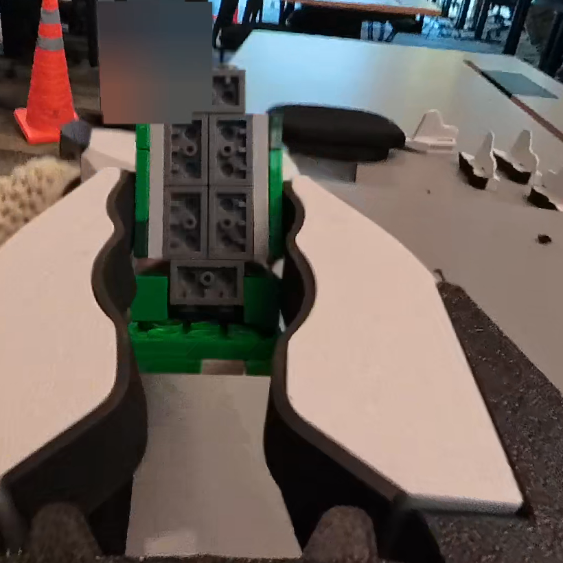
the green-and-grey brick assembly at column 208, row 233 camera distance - 118 millimetres
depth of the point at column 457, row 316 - 92 millimetres
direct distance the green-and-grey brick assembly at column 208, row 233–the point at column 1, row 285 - 45 millimetres
